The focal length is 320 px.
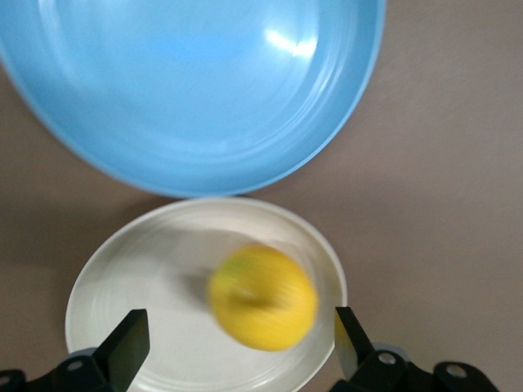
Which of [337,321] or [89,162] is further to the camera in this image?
[89,162]

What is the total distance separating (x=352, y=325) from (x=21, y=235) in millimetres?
222

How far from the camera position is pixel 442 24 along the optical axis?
212 mm

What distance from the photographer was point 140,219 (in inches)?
8.26

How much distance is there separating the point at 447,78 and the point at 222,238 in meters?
0.201

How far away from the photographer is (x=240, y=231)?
0.782ft

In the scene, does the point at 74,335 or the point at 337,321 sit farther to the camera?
the point at 74,335

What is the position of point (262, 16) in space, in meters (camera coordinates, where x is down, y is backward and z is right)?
(-0.110, -0.192, -0.001)

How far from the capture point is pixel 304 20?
19.6cm

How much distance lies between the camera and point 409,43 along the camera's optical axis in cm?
21.3

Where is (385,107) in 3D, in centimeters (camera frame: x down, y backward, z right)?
(-6.5, -22.7, 8.8)

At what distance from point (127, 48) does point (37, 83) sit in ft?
0.184

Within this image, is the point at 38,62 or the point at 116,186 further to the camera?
the point at 116,186

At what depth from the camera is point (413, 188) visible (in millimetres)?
253

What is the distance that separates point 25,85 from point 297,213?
0.627 ft

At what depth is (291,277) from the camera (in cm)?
22.0

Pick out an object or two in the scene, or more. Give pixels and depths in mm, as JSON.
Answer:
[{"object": "beige-pink rimmed plate", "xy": [115, 278], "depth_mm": 231}, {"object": "small round yellow lemon", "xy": [263, 298], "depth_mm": 209}]

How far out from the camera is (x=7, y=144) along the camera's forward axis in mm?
195
